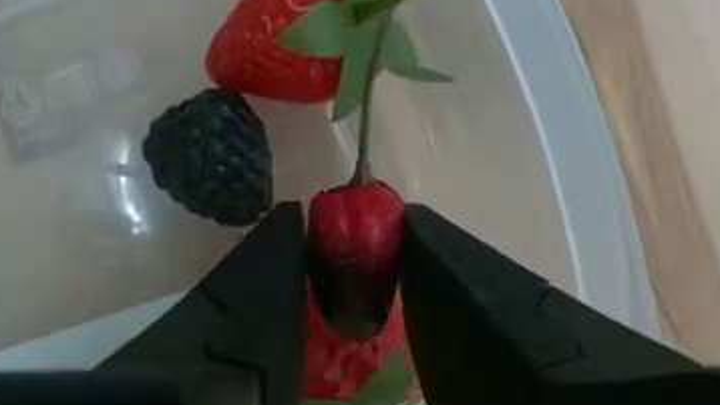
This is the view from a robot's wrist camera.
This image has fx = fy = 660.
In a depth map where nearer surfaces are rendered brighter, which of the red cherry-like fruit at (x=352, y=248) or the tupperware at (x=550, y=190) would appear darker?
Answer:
the tupperware
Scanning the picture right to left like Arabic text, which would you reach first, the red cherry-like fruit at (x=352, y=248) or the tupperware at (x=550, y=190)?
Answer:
the tupperware
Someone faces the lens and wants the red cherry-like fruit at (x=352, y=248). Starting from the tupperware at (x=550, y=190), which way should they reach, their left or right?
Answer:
right
